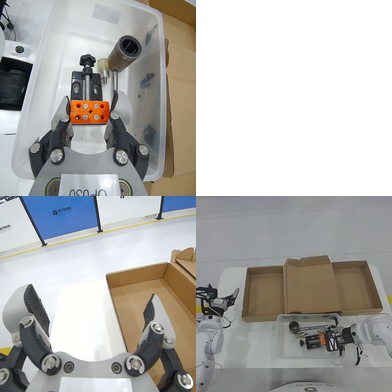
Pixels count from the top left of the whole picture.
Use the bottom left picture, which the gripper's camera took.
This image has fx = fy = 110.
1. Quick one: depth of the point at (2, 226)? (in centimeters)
209.2
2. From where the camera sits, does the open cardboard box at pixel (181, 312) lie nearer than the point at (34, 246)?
yes
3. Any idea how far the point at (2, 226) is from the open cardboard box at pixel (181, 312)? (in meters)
3.241
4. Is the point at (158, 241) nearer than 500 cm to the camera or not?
yes
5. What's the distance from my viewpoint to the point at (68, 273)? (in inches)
69.2
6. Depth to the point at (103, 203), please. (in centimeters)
230.9
